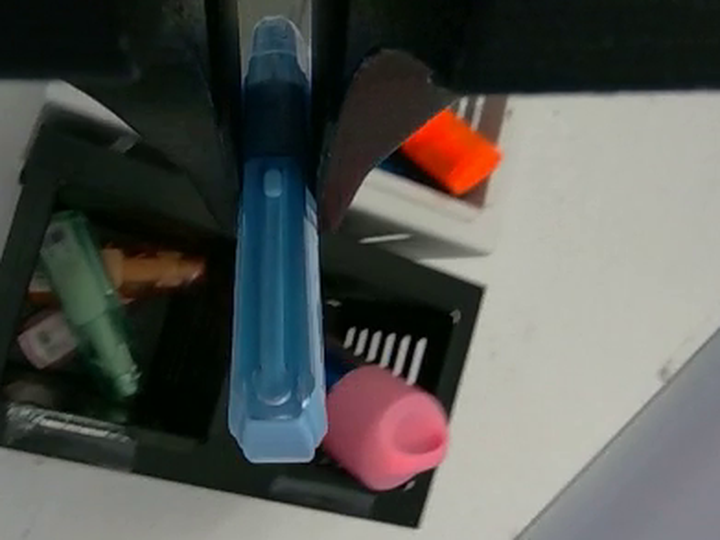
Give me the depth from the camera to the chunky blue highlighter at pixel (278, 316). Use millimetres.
102
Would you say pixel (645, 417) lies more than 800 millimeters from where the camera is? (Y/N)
N.
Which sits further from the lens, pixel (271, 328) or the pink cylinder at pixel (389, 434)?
pink cylinder at pixel (389, 434)
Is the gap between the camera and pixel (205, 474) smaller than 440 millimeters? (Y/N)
Y.
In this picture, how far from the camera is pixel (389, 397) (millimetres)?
275
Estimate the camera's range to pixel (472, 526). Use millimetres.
478
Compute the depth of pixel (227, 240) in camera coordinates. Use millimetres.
270
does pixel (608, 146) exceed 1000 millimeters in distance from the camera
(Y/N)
N.
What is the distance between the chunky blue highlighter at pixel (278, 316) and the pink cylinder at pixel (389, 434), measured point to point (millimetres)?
176
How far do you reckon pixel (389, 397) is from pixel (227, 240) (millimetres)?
85
